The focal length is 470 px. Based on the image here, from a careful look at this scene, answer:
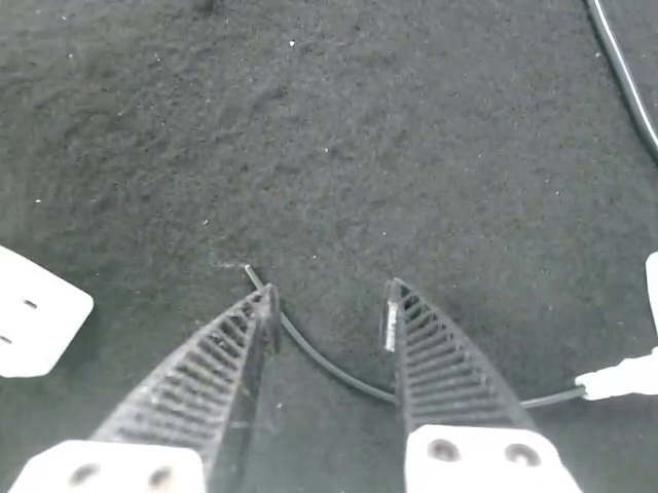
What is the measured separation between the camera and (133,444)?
0.264 ft

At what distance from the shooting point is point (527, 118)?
7.12 inches

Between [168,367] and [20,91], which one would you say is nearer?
[168,367]

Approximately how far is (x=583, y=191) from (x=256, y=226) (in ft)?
0.400

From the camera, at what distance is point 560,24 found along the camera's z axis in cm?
19.1

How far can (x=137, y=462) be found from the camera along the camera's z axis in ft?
0.240

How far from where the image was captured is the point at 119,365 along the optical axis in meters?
0.155

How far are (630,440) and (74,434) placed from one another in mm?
182

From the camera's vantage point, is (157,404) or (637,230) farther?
(637,230)

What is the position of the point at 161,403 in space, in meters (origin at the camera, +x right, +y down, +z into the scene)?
(-0.030, 0.031, 0.088)

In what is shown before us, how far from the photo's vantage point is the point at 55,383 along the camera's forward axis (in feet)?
0.502

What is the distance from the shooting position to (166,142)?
0.172 m

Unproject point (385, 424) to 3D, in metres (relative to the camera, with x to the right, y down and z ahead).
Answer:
(0.020, 0.061, 0.154)

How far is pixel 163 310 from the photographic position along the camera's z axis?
0.159 meters

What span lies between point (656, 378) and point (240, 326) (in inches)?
5.64

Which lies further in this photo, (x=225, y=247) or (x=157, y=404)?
(x=225, y=247)

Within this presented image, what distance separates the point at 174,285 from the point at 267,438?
0.196 ft
